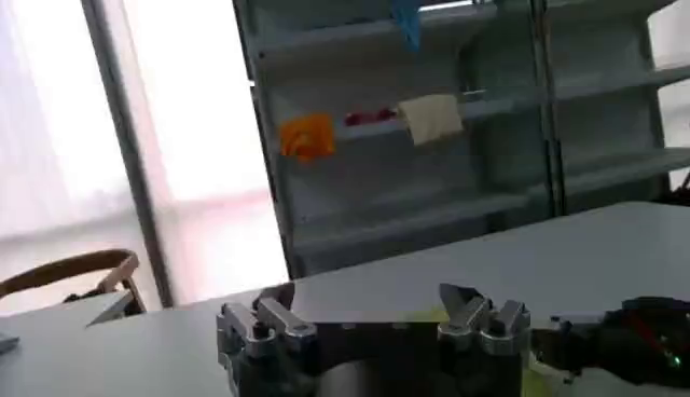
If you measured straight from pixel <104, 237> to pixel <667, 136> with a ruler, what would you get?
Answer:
2.85 meters
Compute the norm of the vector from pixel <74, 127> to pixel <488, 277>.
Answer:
1.91 meters
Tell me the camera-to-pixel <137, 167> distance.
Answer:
1.68 meters
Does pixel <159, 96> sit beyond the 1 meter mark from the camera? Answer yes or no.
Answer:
yes
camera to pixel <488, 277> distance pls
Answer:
0.54 meters
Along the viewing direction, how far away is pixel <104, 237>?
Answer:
1.72 meters
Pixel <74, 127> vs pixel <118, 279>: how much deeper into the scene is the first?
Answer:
0.29 meters
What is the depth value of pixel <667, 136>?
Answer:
1.79 meters
